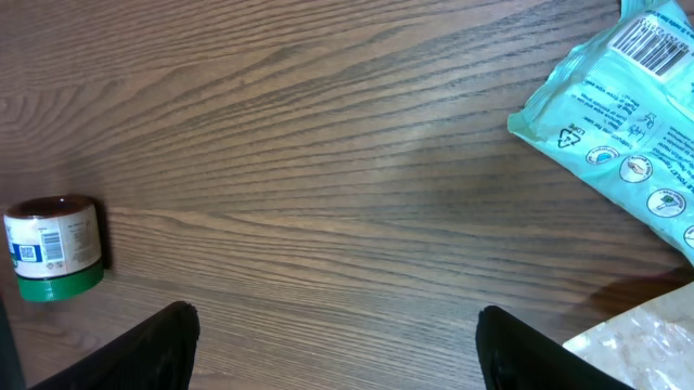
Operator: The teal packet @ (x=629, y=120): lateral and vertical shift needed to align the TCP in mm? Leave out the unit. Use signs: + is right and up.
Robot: 125, 37
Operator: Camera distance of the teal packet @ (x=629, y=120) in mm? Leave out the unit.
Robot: 153
